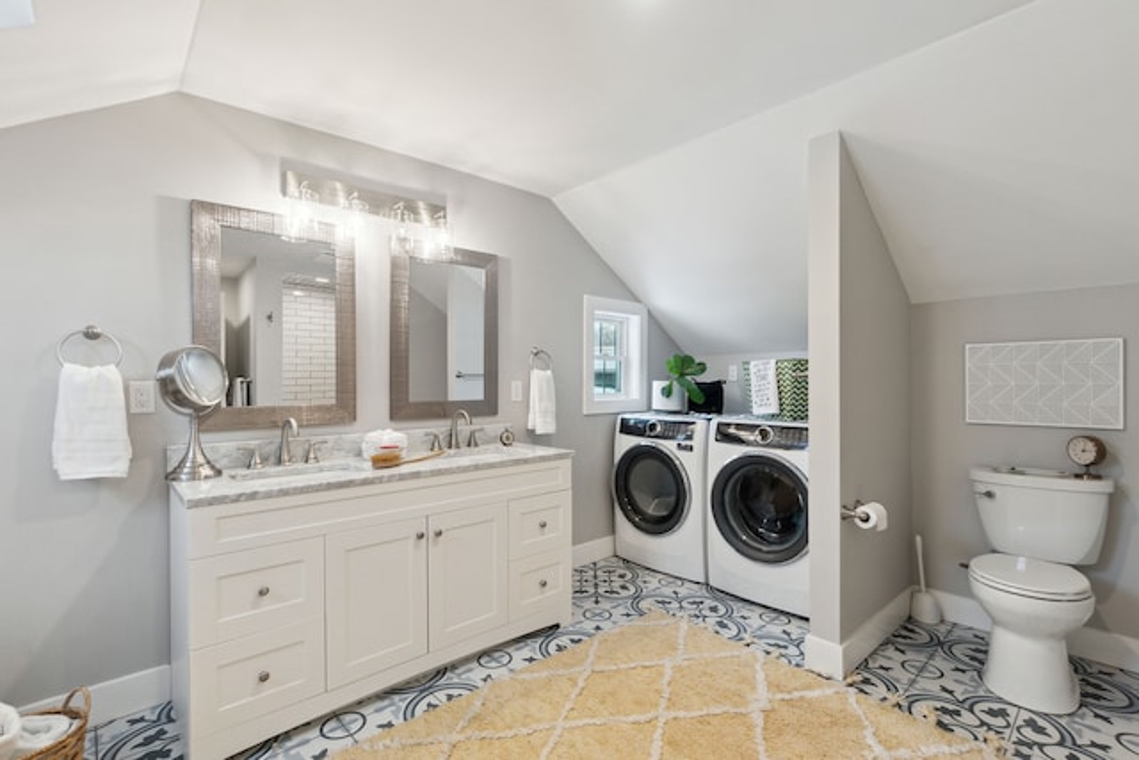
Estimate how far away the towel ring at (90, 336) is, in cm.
183.2
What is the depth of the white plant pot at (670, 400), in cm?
346.5
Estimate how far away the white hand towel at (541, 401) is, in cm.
301.0
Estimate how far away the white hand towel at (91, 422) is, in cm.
174.6
